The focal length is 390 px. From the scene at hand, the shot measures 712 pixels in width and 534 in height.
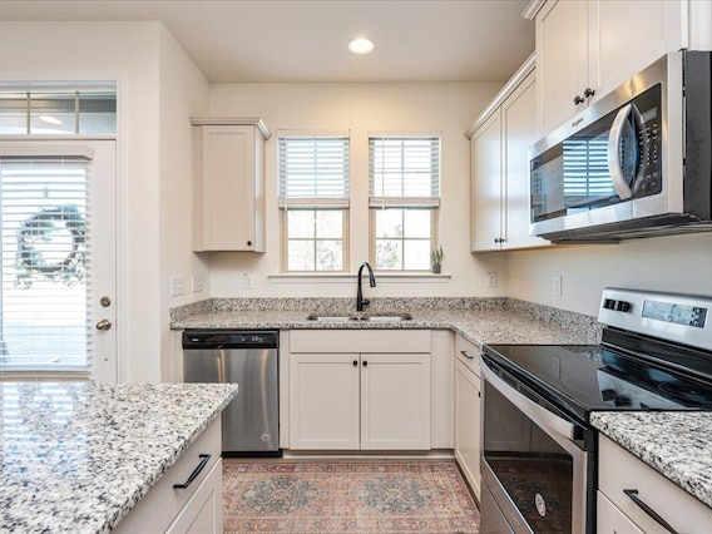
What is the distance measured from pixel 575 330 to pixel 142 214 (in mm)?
2518

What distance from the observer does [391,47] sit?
2529mm

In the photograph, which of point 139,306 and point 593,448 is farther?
point 139,306

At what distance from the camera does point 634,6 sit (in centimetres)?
117

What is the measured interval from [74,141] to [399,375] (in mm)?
2417

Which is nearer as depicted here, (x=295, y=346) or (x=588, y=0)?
(x=588, y=0)

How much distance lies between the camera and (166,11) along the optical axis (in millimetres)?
2196

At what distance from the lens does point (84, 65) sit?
2298mm

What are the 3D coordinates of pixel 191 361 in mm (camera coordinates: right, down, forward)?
(-1029, 591, 2421)

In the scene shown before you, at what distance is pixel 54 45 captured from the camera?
2.30 m

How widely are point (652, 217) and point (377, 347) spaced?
169cm

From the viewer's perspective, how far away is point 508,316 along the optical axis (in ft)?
8.86

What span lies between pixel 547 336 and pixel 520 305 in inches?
34.2

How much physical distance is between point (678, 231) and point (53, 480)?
1.73m

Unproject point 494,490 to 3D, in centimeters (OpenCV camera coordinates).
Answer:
(54, 86, 149)

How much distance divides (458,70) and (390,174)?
891 millimetres

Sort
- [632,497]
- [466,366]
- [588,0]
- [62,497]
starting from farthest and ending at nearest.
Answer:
[466,366] > [588,0] > [632,497] > [62,497]

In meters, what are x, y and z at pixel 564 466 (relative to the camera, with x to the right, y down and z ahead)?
(0.57, 0.54, 1.05)

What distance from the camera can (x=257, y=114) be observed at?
3.07 metres

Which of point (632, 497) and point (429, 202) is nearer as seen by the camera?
point (632, 497)

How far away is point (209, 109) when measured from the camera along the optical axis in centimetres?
306

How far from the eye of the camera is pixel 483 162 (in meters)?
2.70

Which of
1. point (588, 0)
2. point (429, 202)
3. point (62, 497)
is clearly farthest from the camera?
point (429, 202)
